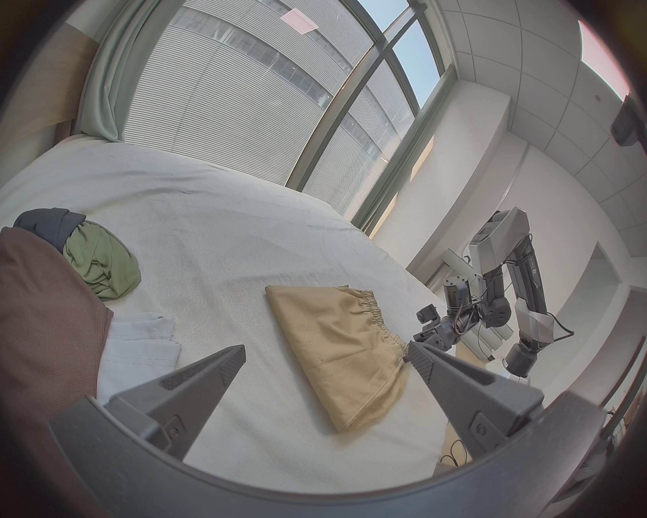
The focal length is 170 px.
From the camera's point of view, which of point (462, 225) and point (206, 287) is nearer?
point (206, 287)

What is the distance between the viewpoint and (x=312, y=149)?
1297 millimetres

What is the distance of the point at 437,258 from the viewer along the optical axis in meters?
2.166

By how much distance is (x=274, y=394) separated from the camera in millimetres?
175

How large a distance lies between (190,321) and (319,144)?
146.9 centimetres

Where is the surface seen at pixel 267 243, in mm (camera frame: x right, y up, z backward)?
(-147, 41, -449)

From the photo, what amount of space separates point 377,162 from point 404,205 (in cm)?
60.4

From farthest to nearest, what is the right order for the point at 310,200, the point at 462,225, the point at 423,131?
the point at 462,225 → the point at 423,131 → the point at 310,200

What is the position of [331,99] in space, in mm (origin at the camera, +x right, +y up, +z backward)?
(65, 1324, -1135)

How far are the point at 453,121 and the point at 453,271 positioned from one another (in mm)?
1945

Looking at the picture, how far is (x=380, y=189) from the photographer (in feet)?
6.309

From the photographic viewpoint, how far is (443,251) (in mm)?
2111

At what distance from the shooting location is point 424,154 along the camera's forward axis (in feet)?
5.725

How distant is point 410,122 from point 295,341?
102.75 inches

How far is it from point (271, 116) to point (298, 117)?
23.3 centimetres

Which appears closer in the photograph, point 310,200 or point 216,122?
point 216,122

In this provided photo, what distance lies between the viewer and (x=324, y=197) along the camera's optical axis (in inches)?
68.28

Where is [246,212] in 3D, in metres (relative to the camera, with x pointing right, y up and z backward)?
(-0.252, 0.153, -0.533)

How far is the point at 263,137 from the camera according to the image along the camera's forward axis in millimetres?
1069

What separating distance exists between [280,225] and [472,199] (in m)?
2.561

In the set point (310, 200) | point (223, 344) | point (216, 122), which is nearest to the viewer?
point (223, 344)

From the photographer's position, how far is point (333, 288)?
1.236 feet

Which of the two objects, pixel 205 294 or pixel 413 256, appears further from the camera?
pixel 413 256
